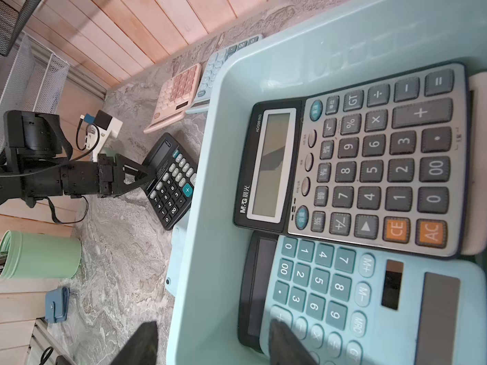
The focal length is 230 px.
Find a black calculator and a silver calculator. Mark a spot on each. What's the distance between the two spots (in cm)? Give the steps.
Black calculator: at (169, 191), depth ≈ 43.0 cm
Silver calculator: at (354, 168), depth ≈ 20.0 cm
Gap across the image ≈ 20.6 cm
Depth gap = 43.0 − 20.0 = 23.0 cm
Straight-line distance = √(gap across the image² + depth gap²) = √(20.6² + 23.0²) = 30.9 cm
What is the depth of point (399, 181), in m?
0.179
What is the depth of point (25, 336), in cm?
67.6
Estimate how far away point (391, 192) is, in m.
0.180
